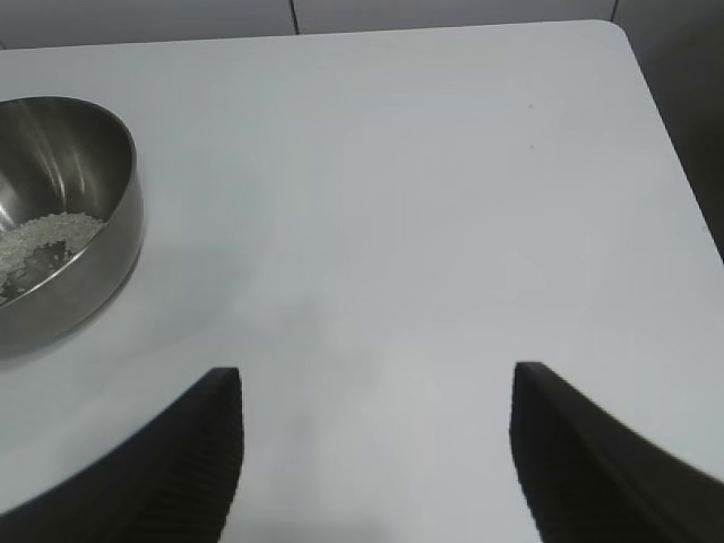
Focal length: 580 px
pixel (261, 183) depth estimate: 473 millimeters.
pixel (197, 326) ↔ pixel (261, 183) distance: 143 millimeters.
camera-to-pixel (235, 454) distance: 114 millimeters.
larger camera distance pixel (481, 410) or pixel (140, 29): Pixel (140, 29).
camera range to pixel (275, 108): 544 millimeters.
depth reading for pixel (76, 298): 338 millimeters.
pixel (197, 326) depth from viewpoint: 380 millimeters.
